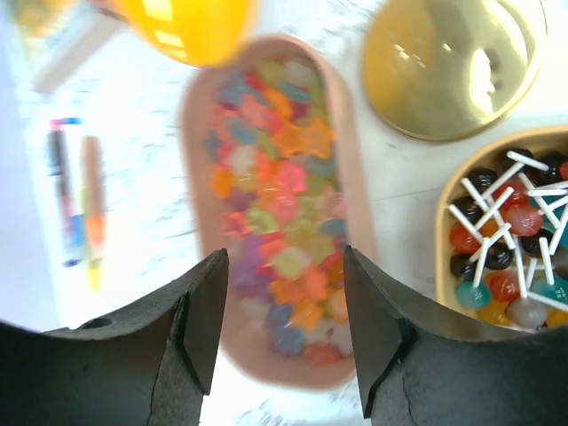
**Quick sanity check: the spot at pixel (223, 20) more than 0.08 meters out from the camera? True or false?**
True.

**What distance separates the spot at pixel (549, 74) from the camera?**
That's 15.9 centimeters.

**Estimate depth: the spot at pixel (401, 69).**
It's 17.9 centimeters away.

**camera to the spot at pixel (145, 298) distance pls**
The camera is 9.4 centimeters from the spot at pixel (145, 298).

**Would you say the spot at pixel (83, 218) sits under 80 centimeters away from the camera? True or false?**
True.

